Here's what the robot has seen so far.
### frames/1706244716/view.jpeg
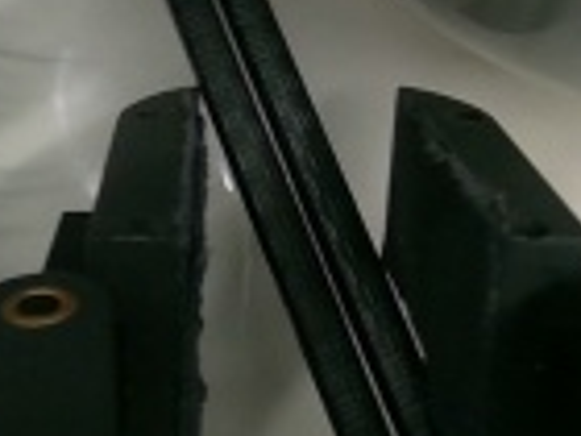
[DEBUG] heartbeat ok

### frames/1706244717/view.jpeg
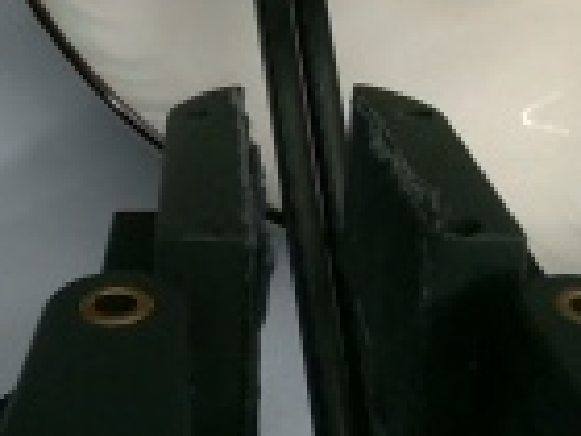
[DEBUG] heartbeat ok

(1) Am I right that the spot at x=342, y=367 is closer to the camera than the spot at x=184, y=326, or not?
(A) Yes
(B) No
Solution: B
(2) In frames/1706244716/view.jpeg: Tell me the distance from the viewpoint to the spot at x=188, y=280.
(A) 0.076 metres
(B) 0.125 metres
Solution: A
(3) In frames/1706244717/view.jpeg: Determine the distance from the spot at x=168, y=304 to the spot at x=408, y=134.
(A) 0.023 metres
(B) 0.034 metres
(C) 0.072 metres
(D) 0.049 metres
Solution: B
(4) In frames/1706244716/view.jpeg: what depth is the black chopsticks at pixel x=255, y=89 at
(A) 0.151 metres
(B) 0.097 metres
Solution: B
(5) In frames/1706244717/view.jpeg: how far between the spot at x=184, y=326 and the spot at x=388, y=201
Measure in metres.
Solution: 0.026 metres
